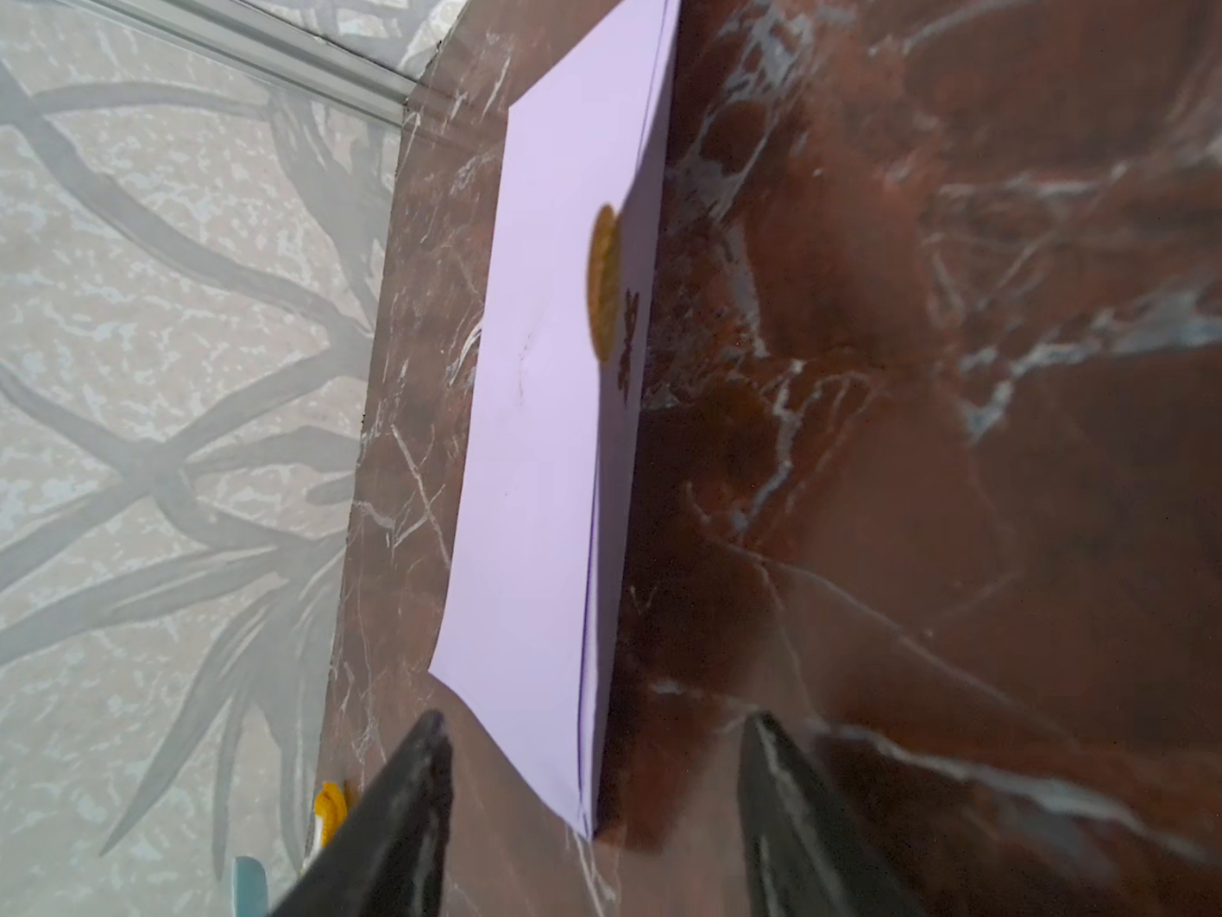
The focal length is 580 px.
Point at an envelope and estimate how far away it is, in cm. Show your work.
Pixel: (525, 638)
Edge pixels: (510, 761), (592, 28)
Apparent span = √((592 - 510)² + (761 - 28)²) = 738 px
Physical span ≈ 22.0 cm
Depth = focal length · physical span / apparent span = 580 · 22.0 / 738 = 17.3 cm
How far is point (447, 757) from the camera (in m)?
0.091
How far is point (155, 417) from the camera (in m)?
0.391
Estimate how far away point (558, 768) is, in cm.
14.9
